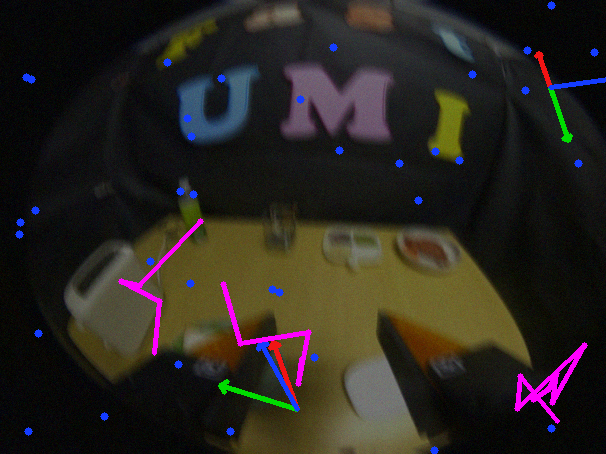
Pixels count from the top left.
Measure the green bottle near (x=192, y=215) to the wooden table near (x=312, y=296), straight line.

449 mm.

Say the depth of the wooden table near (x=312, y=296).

411 mm.

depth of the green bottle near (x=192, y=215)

579 mm.

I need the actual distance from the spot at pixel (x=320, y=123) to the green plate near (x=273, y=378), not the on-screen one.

746 mm.

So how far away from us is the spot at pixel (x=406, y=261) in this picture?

509 mm.

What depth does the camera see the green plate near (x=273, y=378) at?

226 mm.

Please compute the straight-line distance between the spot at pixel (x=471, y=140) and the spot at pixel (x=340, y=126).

534 mm.

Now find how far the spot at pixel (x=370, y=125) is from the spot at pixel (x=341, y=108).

115 mm.

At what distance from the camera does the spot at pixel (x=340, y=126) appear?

590 mm.

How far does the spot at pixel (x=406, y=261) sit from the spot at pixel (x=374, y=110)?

555 mm.

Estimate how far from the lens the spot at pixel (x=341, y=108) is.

552 mm.

